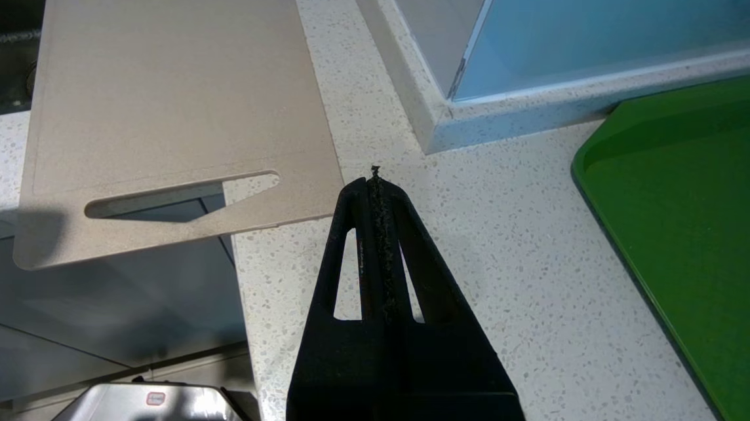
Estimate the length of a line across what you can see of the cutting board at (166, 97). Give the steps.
True span ≈ 25.9 cm
Edges: (30, 122), (312, 71)
Apparent span = √((312 − 30)² + (122 − 71)²) = 287 px
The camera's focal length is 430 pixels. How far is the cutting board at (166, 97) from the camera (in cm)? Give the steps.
Distance from the camera = focal length × true span ÷ apparent span = 430 × 25.9 ÷ 287 = 38.8 cm
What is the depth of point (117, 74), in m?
0.403
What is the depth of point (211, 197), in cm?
35.3
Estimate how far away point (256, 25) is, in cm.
43.7
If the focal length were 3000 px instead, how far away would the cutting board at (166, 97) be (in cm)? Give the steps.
Distance from the camera = focal length × true span ÷ apparent span = 3000 × 25.9 ÷ 287 = 270.7 cm
